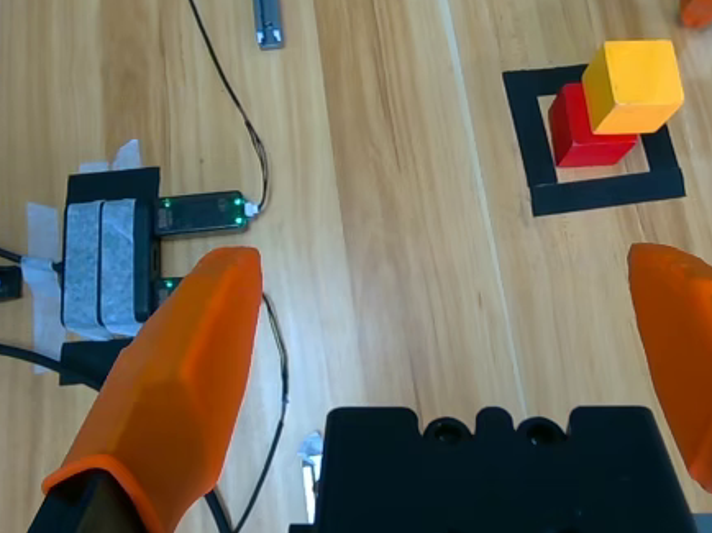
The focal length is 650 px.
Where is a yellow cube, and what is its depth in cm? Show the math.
Location: (635, 91)
Opposite edges: (584, 87), (681, 87)
Size in pixels = 681 − 584 = 97 px
Physical size ≈ 5.3 cm
Depth = focal length × physical size ÷ size in pixels = 650 × 5.3 ÷ 97 = 35.5 cm
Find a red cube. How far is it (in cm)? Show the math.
Location: (576, 145)
Opposite edges: (550, 107), (613, 164)
Size in pixels = √((613 − 550)² + (164 − 107)²) = 85 px
Physical size ≈ 5.4 cm
Depth = focal length × physical size ÷ size in pixels = 650 × 5.4 ÷ 85 = 41.3 cm
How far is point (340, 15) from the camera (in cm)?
43.6
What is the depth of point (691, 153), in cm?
42.4
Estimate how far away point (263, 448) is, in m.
0.365
